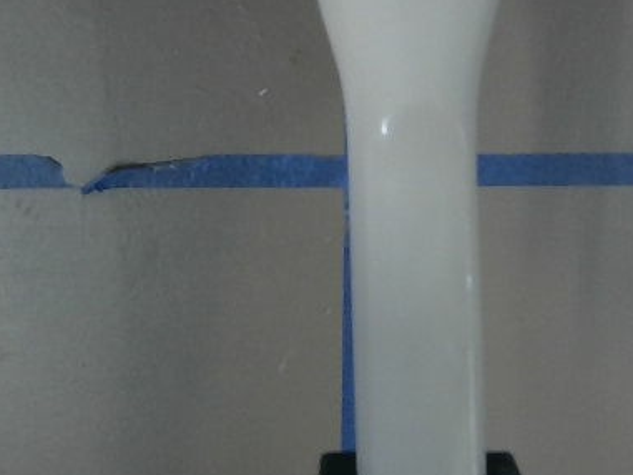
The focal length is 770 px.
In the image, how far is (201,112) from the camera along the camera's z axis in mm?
212

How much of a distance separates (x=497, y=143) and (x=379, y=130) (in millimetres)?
94

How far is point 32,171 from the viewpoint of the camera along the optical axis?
220mm

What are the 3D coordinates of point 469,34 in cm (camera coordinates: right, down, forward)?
(2.6, -3.5, 13.1)

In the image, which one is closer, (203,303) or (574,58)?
(574,58)

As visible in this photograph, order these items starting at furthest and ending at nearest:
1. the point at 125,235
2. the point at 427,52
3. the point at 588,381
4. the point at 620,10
the point at 588,381 → the point at 125,235 → the point at 620,10 → the point at 427,52

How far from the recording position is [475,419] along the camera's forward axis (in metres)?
0.13

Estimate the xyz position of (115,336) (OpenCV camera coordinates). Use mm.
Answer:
(-61, 30, 241)

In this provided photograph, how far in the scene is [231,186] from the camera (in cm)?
22.1

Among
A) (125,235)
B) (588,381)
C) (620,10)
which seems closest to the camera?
(620,10)

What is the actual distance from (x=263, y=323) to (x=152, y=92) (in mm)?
77

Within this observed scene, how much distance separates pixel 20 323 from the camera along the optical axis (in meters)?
0.24

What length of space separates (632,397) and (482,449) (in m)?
0.14

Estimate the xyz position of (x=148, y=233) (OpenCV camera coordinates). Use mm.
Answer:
(-49, -1, 227)

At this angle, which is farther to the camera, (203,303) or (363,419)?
(203,303)

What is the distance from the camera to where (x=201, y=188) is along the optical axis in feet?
0.73

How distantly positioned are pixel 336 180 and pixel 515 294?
67 mm

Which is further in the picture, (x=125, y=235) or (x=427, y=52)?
(x=125, y=235)

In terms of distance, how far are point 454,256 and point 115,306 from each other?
0.14 meters

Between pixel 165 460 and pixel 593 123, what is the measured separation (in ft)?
0.57

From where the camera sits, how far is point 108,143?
8.52 inches

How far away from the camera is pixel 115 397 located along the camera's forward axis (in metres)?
0.25

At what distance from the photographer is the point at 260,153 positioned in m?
0.22
